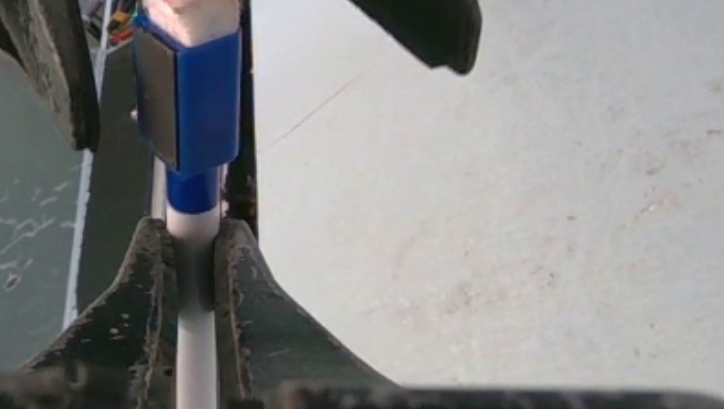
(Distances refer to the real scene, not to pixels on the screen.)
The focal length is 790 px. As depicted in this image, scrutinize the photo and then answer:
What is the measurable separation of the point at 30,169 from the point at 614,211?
427 millimetres

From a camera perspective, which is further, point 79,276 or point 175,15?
point 79,276

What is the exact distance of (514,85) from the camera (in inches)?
15.64

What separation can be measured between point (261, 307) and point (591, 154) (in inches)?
11.26

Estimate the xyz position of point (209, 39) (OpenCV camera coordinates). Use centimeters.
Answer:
(-2.0, -2.2, 10.3)

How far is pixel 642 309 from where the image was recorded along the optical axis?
325mm

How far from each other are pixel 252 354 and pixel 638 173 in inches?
11.49

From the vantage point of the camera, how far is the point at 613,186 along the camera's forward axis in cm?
35.2

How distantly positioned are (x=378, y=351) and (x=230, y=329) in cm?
28.5

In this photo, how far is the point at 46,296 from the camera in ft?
1.64

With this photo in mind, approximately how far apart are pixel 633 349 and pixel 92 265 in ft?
1.05

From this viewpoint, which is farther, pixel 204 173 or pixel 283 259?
pixel 283 259

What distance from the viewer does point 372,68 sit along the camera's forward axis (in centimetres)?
44.9

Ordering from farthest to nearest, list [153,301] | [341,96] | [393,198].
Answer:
[341,96]
[393,198]
[153,301]

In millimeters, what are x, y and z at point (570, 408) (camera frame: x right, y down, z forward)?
(9, 9, 37)

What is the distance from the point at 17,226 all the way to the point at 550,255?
1.270 feet

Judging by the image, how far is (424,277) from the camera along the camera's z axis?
377mm

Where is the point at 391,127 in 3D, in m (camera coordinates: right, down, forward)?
(0.013, -0.041, 0.424)

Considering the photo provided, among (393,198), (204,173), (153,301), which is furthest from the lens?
(393,198)

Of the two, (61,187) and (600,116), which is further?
(61,187)

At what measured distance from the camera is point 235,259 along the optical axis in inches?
4.61

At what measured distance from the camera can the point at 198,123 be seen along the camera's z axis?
4.40 inches

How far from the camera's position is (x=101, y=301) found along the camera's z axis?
0.325 ft
